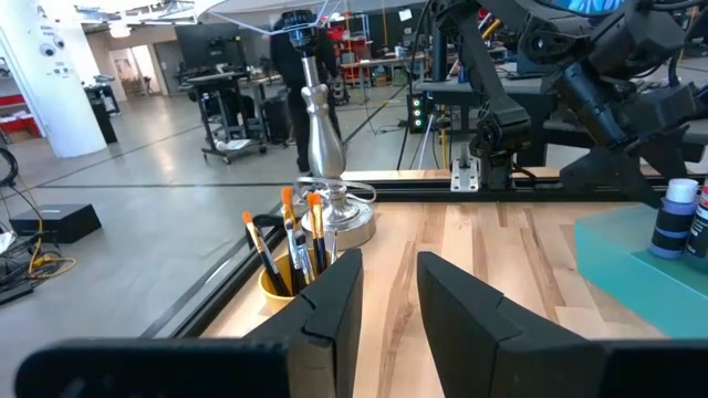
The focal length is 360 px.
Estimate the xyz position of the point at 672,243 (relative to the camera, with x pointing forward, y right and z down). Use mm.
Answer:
(438, 389, 51)

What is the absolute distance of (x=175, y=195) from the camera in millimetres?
3398

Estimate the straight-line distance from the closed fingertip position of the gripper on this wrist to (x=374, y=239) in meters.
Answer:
0.482

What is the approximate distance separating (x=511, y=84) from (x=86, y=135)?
5.563m

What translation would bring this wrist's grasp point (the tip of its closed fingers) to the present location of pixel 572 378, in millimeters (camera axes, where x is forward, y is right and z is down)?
(-69, 15, 1)

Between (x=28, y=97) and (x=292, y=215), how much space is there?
224.86 inches

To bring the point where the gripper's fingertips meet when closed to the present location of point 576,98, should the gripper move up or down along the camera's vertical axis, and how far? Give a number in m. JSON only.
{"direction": "up", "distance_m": 0.151}

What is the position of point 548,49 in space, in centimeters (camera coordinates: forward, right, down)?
(46.9, 25.2, -20.2)

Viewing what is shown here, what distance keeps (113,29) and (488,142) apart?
624.8 cm

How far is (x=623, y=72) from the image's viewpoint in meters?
0.414

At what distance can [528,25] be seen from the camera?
1.593 ft

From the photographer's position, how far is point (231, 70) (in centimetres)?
419.7

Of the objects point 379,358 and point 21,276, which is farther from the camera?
point 21,276

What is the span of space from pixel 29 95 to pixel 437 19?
558.4 cm

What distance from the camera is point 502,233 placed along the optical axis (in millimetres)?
555

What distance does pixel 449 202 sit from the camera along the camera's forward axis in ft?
2.215

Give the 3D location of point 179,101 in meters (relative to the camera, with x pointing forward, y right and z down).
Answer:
(5.808, -2.893, -1.651)

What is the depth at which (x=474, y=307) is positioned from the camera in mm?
69

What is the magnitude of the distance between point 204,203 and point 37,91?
10.260ft

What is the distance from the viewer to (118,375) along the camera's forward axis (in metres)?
0.036

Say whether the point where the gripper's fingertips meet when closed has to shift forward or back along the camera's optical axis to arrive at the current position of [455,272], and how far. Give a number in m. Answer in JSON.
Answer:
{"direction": "back", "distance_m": 0.021}

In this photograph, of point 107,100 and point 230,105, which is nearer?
point 230,105

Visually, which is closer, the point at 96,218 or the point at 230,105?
the point at 96,218

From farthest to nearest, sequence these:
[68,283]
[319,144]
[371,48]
[371,48] > [68,283] > [319,144]

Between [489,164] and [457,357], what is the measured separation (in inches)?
24.21

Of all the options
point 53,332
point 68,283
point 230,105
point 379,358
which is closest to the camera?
point 379,358

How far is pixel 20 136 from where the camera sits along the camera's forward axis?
520.4 cm
